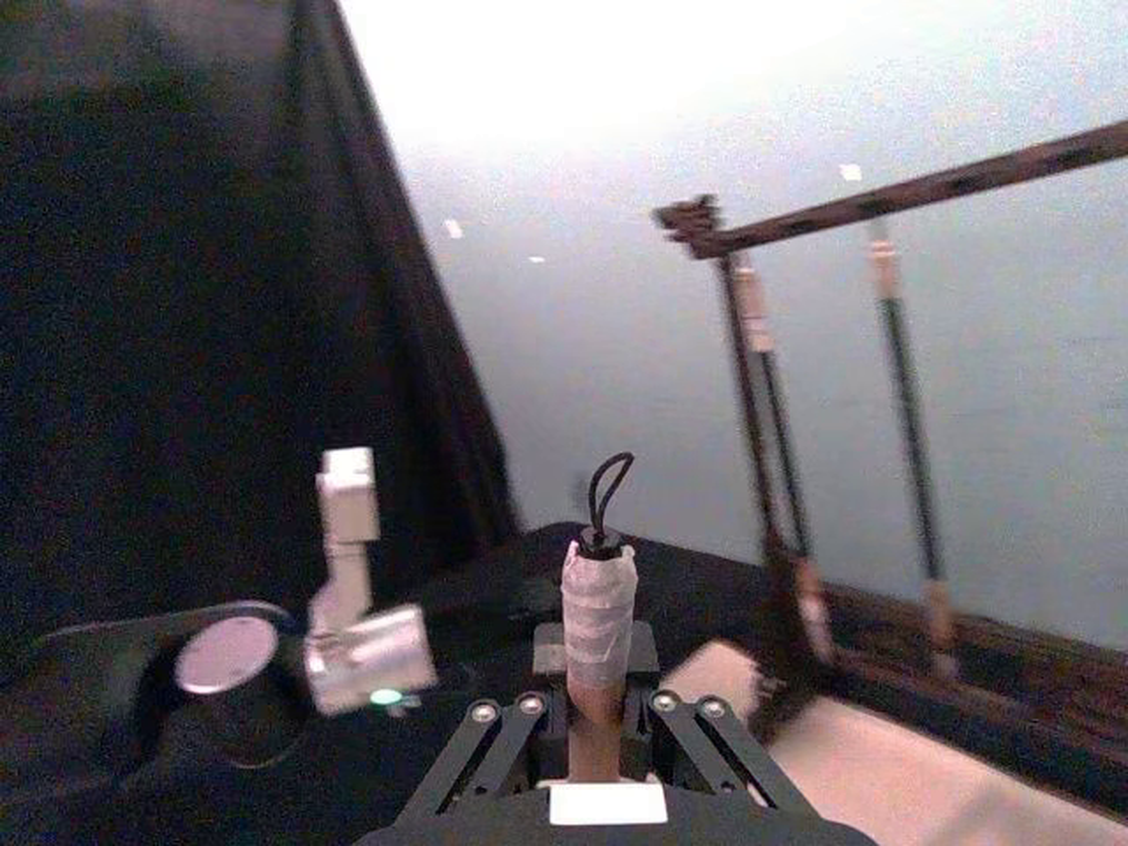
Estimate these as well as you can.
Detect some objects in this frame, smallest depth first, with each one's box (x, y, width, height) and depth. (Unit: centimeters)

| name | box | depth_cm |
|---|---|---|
| black rod | [694, 120, 434, 137] | 26.7 |
| black rod | [871, 219, 86, 458] | 34.0 |
| brown metal rack | [656, 120, 472, 693] | 36.0 |
| black rod | [735, 259, 99, 404] | 44.9 |
| black curtain | [0, 0, 515, 670] | 93.4 |

